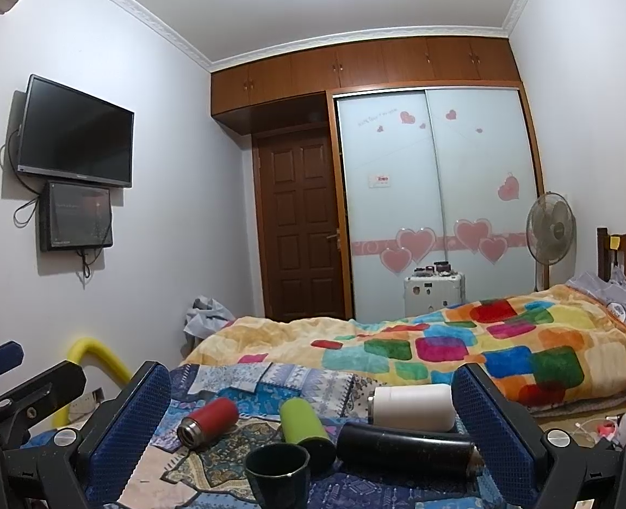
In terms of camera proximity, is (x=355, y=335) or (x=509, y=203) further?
(x=509, y=203)

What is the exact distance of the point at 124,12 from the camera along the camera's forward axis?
1458mm

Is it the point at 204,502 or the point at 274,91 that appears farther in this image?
the point at 274,91

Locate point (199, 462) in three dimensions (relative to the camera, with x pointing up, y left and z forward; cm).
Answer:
(-30.9, 17.1, 41.3)

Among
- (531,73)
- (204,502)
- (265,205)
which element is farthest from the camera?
(265,205)

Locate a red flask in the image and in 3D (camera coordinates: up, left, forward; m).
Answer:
[209, 422], at (-0.281, 0.175, 0.496)

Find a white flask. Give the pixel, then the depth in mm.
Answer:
(414,407), 459 mm

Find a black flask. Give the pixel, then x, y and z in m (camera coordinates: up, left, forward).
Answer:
(409, 451), at (-0.247, -0.124, 0.362)

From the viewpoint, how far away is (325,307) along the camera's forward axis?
3.10 m

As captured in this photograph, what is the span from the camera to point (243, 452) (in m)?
0.47

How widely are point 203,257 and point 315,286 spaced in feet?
3.71

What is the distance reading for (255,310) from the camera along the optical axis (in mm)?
3252

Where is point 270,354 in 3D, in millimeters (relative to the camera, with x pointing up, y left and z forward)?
(-290, 124, 950)

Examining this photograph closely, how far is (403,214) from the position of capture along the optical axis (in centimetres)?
234.3

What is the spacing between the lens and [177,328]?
1990mm

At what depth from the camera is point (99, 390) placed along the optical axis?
4.222 feet

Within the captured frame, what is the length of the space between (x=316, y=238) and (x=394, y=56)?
175.1 centimetres

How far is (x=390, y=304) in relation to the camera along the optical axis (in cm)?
238.1

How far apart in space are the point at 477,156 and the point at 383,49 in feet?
3.64

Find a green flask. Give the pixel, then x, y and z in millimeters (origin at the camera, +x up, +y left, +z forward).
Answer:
(304, 426), at (-248, 12, 442)

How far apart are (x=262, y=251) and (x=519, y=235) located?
2289 millimetres
